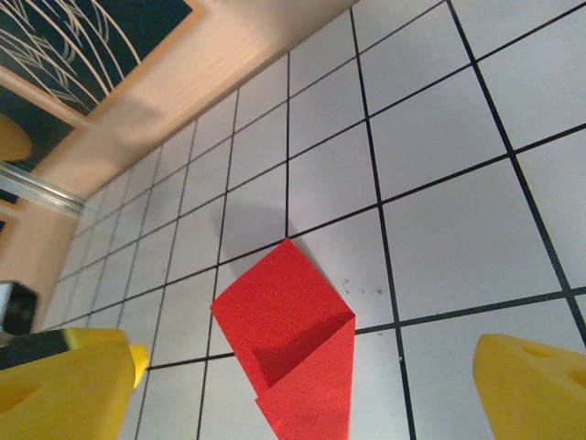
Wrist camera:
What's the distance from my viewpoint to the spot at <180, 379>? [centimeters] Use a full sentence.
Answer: Relative to the camera, the spot at <180, 379> sits at a depth of 36.7 centimeters.
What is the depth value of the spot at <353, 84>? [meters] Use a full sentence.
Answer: Relative to the camera, the spot at <353, 84> sits at a depth of 0.384 meters.
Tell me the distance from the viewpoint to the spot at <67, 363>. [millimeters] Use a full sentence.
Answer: Looking through the camera, the spot at <67, 363> is about 78 millimeters away.
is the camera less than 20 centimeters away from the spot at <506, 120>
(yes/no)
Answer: no
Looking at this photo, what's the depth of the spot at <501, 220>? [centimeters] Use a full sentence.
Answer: Looking through the camera, the spot at <501, 220> is about 23.3 centimeters away.
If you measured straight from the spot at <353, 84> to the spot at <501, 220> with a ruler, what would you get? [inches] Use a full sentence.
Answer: The spot at <501, 220> lies at a distance from the spot at <353, 84> of about 8.7 inches.
